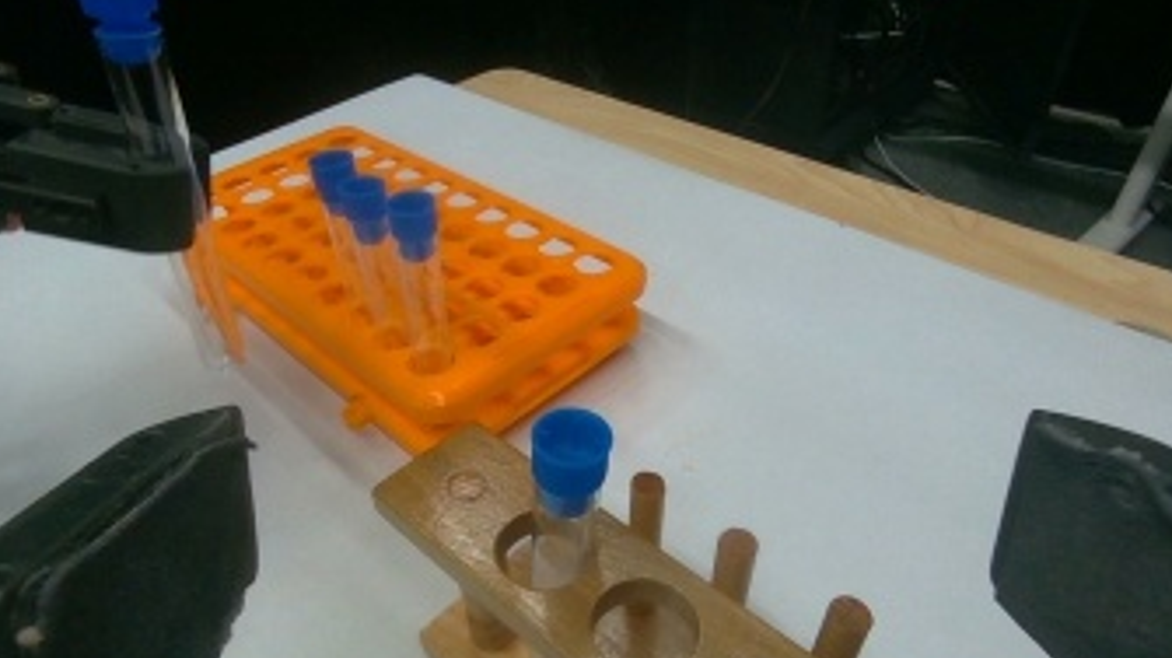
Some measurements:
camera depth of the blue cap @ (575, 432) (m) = 0.15
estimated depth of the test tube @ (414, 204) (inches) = 9
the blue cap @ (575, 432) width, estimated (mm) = 14
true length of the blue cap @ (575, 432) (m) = 0.02
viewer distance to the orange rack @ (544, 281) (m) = 0.32
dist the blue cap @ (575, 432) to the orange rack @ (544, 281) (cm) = 18
